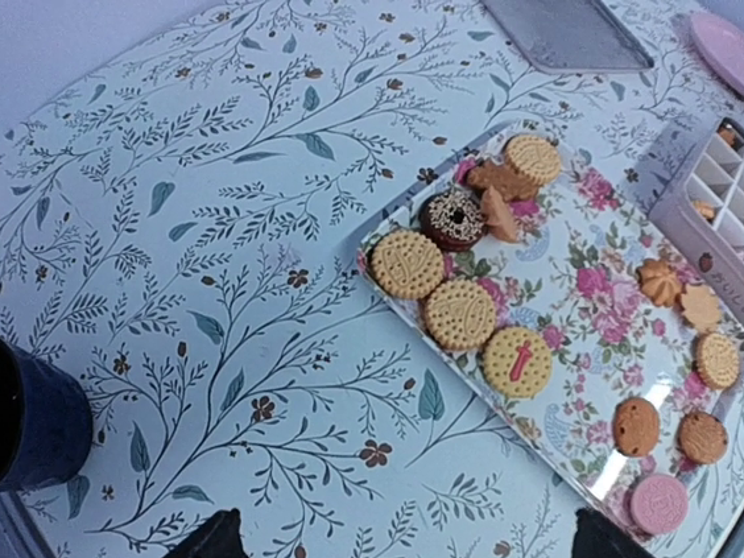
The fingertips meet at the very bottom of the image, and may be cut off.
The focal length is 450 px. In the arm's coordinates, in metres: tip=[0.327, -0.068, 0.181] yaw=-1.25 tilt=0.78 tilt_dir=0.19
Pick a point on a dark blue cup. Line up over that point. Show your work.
Dark blue cup: pixel (38, 418)
Going straight down, the gripper lands at: (370, 487)
Gap right in the image ≈ -0.185 m
Gap up in the image ≈ 0.021 m
Image right, in the arm's axes = (cos(yaw), sin(yaw)) = (cos(-1.25), sin(-1.25)) = (0.315, -0.949)
Image up, in the arm's axes = (-sin(yaw), cos(yaw)) = (0.949, 0.315)
Move = gap right × image right + gap up × image up = -0.185 × (0.315, -0.949) + 0.021 × (0.949, 0.315) = (-0.038, 0.182) m
New position = tip + move = (0.327, -0.068) + (-0.038, 0.182) = (0.289, 0.114) m
Length of the move = √((-0.038)² + 0.182²) = 0.186 m
Lined up before moving (within 0.02 m)? 0.186 ≥ 0.02, so no
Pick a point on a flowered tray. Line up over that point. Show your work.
Flowered tray: pixel (563, 284)
Going straight down, the gripper lands at: (370, 487)
Gap right in the image ≈ 0.139 m
Gap up in the image ≈ 0.140 m
Image right, in the arm's axes = (cos(yaw), sin(yaw)) = (cos(-1.25), sin(-1.25)) = (0.315, -0.949)
Image up, in the arm's axes = (-sin(yaw), cos(yaw)) = (0.949, 0.315)
Move = gap right × image right + gap up × image up = 0.139 × (0.315, -0.949) + 0.140 × (0.949, 0.315) = (0.177, -0.088) m
New position = tip + move = (0.327, -0.068) + (0.177, -0.088) = (0.504, -0.156) m
Length of the move = √(0.177² + (-0.088)²) = 0.198 m
Lined up before moving (within 0.02 m)? 0.198 ≥ 0.02, so no
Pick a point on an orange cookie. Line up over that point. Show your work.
Orange cookie: pixel (637, 418)
Going straight down, the gripper lands at: (370, 487)
Gap right in the image ≈ 0.187 m
Gap up in the image ≈ 0.038 m
Image right, in the arm's axes = (cos(yaw), sin(yaw)) = (cos(-1.25), sin(-1.25)) = (0.315, -0.949)
Image up, in the arm's axes = (-sin(yaw), cos(yaw)) = (0.949, 0.315)
Move = gap right × image right + gap up × image up = 0.187 × (0.315, -0.949) + 0.038 × (0.949, 0.315) = (0.095, -0.165) m
New position = tip + move = (0.327, -0.068) + (0.095, -0.165) = (0.422, -0.233) m
Length of the move = √(0.095² + (-0.165)²) = 0.190 m
Lined up before moving (within 0.02 m)? 0.190 ≥ 0.02, so no
